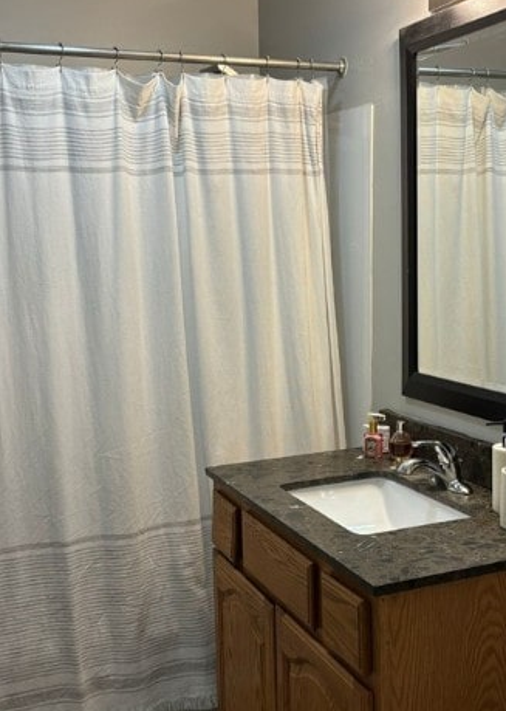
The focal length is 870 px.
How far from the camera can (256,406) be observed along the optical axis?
2696 mm

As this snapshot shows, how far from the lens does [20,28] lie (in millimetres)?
2878

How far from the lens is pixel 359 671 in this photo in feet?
5.46

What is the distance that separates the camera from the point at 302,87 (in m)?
2.70

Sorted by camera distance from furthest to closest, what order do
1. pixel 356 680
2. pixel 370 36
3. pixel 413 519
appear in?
pixel 370 36, pixel 413 519, pixel 356 680

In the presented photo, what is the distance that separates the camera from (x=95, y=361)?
253 centimetres

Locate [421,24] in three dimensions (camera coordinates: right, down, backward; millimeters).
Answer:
(436, -854, -2250)

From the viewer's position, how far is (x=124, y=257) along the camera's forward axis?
8.27ft

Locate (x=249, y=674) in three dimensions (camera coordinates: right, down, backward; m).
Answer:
(-0.01, 0.82, -2.24)

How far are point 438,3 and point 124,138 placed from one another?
0.93m

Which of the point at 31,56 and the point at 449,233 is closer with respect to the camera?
the point at 449,233

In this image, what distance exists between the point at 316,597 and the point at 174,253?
1.14m

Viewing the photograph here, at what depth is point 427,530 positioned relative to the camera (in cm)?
184

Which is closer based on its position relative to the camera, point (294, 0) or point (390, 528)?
point (390, 528)

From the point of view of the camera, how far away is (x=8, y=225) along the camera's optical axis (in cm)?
242

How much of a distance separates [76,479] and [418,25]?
154 centimetres

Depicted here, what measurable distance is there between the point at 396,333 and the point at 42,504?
1116 mm

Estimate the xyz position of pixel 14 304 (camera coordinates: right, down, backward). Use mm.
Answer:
(-646, -138, -2435)

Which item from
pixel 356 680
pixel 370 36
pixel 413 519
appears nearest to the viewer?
pixel 356 680

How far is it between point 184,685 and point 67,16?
2.17 metres

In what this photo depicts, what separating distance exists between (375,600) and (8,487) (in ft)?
4.08

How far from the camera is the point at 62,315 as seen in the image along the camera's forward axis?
2.47 metres
